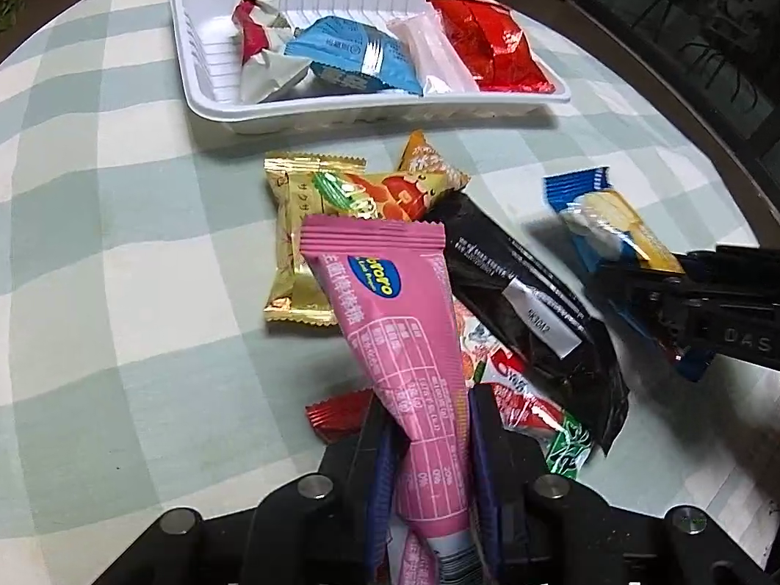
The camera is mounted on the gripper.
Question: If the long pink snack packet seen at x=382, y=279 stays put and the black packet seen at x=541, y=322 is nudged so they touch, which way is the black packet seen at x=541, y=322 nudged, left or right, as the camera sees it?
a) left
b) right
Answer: a) left

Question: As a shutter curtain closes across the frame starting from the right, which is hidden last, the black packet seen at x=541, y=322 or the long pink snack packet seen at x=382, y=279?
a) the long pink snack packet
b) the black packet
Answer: a) the long pink snack packet

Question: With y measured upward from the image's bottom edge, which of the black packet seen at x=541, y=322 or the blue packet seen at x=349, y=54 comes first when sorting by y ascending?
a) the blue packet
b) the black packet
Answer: b) the black packet

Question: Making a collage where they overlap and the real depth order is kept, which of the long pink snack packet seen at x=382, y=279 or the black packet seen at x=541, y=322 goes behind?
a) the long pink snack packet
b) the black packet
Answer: b) the black packet

